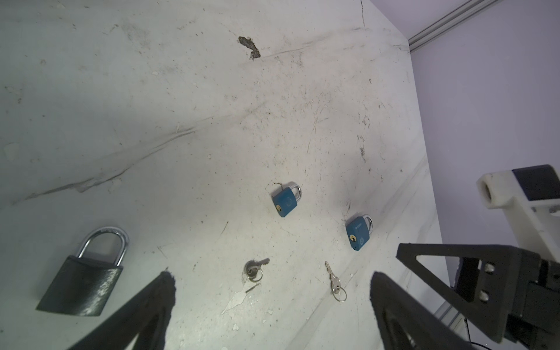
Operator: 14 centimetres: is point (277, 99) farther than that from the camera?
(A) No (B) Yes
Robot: B
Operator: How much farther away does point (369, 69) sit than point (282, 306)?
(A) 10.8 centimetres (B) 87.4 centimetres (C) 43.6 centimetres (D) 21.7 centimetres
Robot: D
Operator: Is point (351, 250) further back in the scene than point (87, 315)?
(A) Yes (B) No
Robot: A
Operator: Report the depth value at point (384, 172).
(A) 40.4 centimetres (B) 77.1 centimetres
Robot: A
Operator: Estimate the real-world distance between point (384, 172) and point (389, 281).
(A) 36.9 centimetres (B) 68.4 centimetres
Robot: A
